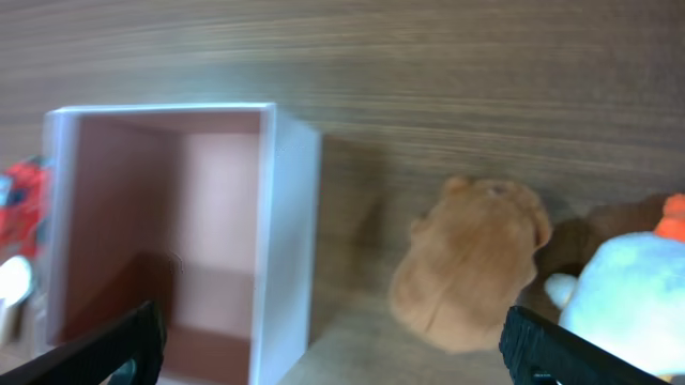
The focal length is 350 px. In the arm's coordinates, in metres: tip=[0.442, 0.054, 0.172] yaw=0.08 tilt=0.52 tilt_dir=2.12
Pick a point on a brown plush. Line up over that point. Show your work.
Brown plush: pixel (465, 272)
Going straight down, the gripper lands at: (398, 243)
Offset right in the picture: about 0.042 m
Offset up in the picture: about -0.003 m
Picture right, in the arm's axes = (cos(yaw), sin(yaw)) = (cos(0.08), sin(0.08)) = (0.997, 0.080)
Picture up, in the arm's axes = (-sin(yaw), cos(yaw)) = (-0.080, 0.997)
Move = offset right * picture right + offset up * picture up = 0.042 * (0.997, 0.080) + (-0.003) * (-0.080, 0.997) = (0.042, 0.000) m
Goal = tip + move = (0.442, 0.054) + (0.042, 0.000) = (0.484, 0.054) m
Length of the move = sqrt(0.042^2 + 0.000^2) = 0.042 m
Already lined up (within 0.02 m)? 0.042 >= 0.02, so no
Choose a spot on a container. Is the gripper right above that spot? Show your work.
Container: pixel (182, 224)
Going straight down, the gripper lands at: (398, 243)
Offset right in the picture: about -0.202 m
Offset up in the picture: about 0.010 m
Picture right, in the arm's axes = (cos(yaw), sin(yaw)) = (cos(0.08), sin(0.08)) = (0.997, 0.080)
Picture up, in the arm's axes = (-sin(yaw), cos(yaw)) = (-0.080, 0.997)
Move = offset right * picture right + offset up * picture up = -0.202 * (0.997, 0.080) + 0.010 * (-0.080, 0.997) = (-0.202, -0.006) m
Goal = tip + move = (0.442, 0.054) + (-0.202, -0.006) = (0.240, 0.048) m
Length of the move = sqrt((-0.202)^2 + (-0.006)^2) = 0.202 m
Lined up (within 0.02 m)? 0.202 >= 0.02, so no
